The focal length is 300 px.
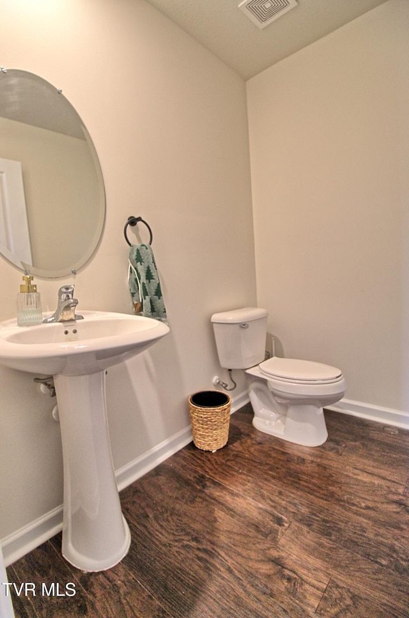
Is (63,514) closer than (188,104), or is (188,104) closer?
(63,514)

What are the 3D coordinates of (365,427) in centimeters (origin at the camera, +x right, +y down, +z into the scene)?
(96, 71, 179)

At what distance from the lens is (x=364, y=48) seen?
1.67 m

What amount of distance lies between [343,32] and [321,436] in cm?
231

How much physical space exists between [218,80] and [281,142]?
559mm

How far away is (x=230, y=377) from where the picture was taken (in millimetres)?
2029

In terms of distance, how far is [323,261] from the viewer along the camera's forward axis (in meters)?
1.96

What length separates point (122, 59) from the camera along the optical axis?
138 cm

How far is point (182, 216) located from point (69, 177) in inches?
24.5

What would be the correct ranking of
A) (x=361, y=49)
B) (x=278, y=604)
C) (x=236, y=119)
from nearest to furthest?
(x=278, y=604), (x=361, y=49), (x=236, y=119)

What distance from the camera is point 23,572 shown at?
1019 millimetres

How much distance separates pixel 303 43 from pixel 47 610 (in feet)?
9.56

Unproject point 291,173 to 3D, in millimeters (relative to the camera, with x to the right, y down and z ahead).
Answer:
(588, -920, 2025)

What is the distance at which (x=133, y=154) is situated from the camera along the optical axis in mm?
1428

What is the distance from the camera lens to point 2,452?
41.2 inches

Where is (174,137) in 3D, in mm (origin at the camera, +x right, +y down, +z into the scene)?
(-165, -935, 1622)

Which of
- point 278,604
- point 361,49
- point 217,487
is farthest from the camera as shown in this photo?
point 361,49

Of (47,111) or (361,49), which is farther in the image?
(361,49)

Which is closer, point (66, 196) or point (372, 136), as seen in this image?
point (66, 196)

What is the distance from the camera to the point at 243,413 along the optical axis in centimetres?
205

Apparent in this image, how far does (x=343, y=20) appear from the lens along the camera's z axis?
1681 mm

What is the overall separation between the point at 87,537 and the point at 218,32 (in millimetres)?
2497

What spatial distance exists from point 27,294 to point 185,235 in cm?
91
